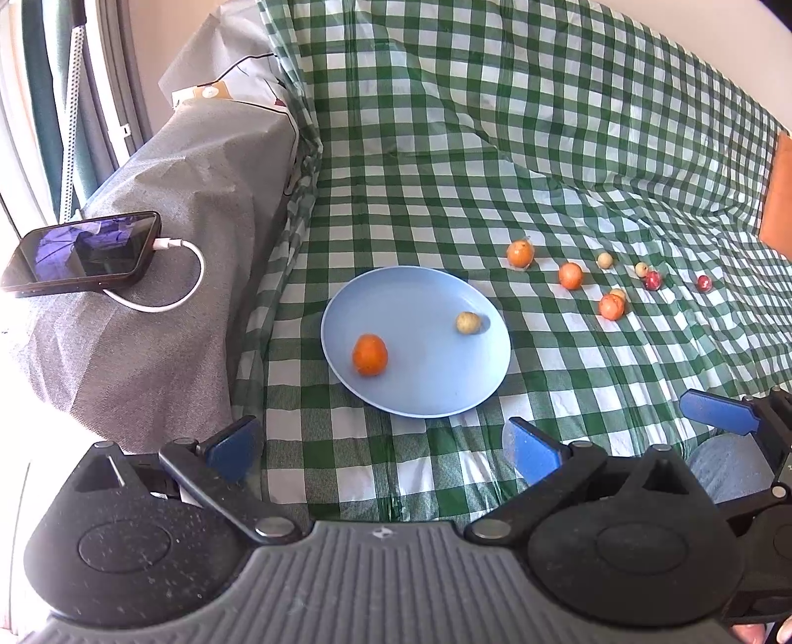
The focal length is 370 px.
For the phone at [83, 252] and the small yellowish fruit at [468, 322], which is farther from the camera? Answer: small yellowish fruit
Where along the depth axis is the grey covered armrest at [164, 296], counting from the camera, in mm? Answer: 227
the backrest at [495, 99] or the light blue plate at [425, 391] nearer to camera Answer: light blue plate
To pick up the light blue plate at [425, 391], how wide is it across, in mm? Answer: 193
